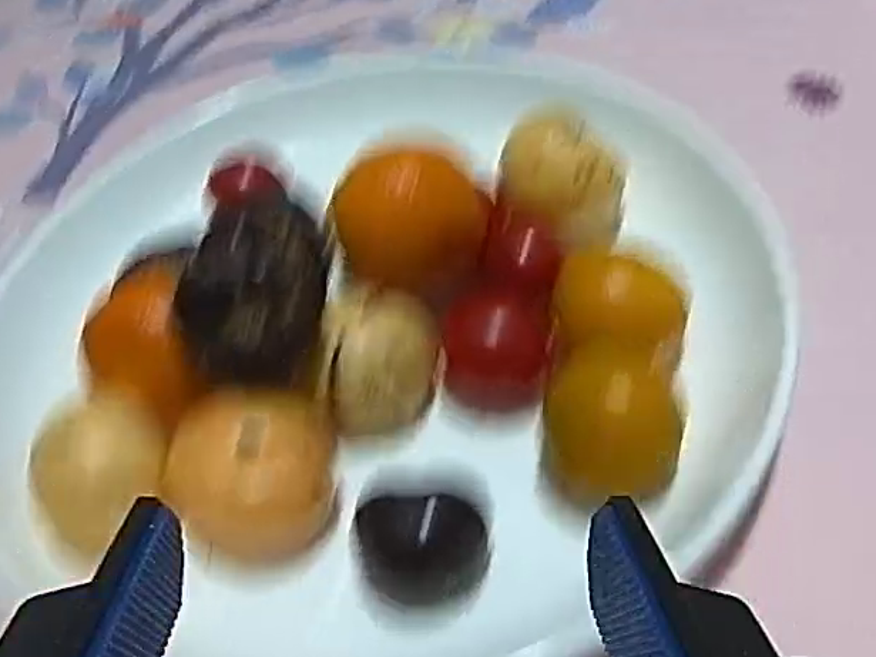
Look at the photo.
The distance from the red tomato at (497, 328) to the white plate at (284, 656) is 10.3 cm.
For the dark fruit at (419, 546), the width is 3.1 cm.
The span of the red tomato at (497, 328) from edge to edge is 2.9 cm.
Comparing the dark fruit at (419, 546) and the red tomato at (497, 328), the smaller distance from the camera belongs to the dark fruit.
